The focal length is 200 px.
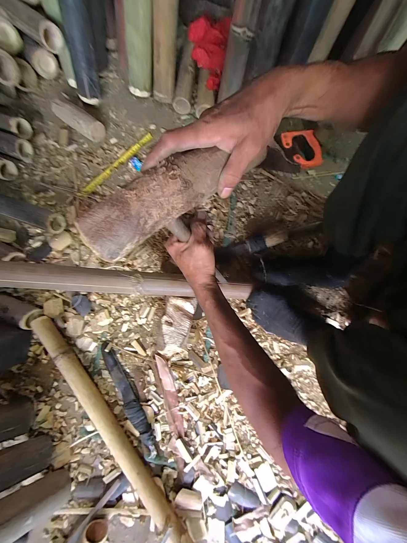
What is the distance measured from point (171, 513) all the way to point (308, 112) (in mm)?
771

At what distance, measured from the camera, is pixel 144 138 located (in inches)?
24.53

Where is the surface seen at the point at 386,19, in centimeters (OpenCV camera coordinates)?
(39.5, -54.4, 42.9)

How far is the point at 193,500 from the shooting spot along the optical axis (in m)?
0.454

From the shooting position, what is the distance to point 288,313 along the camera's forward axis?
46.9cm

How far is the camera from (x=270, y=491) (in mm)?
459

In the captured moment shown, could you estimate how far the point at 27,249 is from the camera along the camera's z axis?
55.6 centimetres

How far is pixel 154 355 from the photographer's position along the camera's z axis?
52.1 cm

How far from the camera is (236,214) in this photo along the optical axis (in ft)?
1.933

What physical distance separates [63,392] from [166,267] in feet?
1.348

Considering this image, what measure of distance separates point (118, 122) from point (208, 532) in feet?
3.670

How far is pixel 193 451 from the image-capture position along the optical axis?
1.555 feet

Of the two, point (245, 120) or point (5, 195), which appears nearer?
point (245, 120)

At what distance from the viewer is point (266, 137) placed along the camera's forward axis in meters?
0.222

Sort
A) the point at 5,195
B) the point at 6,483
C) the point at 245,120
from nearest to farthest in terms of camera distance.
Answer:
1. the point at 245,120
2. the point at 6,483
3. the point at 5,195

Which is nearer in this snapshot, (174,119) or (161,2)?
(161,2)

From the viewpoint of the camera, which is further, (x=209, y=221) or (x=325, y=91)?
(x=209, y=221)

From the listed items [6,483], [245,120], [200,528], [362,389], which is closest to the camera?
[362,389]

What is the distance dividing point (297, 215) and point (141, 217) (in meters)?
0.506

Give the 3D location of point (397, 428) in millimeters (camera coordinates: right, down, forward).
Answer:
(117, 95, 121)

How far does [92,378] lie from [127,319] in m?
0.166

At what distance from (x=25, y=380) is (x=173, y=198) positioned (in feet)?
2.032

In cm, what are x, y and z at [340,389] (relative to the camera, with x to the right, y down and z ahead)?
(11.6, 10.0, 16.9)
